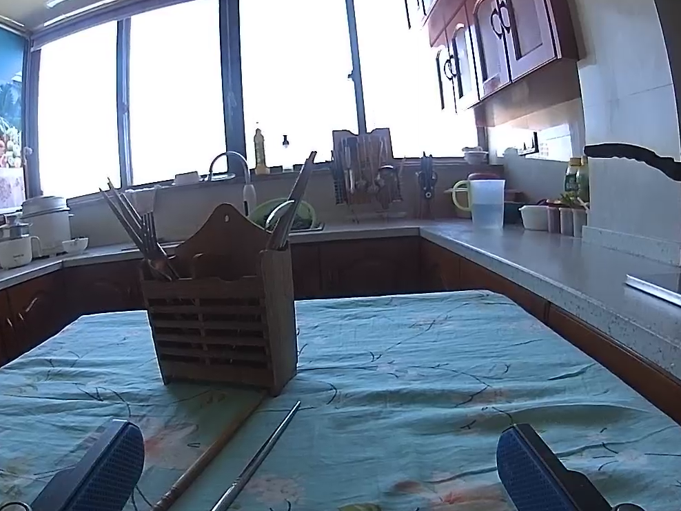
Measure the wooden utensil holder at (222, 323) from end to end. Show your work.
Real span ≈ 18.2 cm
Opposite edges: (212, 214), (223, 383)
Span in pixels = √((223 - 212)² + (383 - 214)²) = 169 px
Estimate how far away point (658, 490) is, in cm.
18.2
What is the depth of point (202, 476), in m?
0.276
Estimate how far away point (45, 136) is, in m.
2.069
